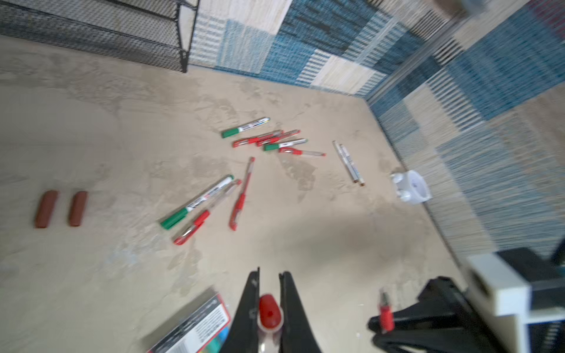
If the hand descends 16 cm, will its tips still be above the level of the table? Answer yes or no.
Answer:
yes
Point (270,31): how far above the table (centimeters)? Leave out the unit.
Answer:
10.4
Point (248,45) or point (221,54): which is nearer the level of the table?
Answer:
point (221,54)
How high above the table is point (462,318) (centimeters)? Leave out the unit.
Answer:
22.0
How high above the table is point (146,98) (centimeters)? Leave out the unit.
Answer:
0.0
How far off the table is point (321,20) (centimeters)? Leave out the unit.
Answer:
16.7
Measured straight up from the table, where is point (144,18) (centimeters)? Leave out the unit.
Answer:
8.0
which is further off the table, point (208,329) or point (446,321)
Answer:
point (446,321)
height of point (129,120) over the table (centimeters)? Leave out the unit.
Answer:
0.0
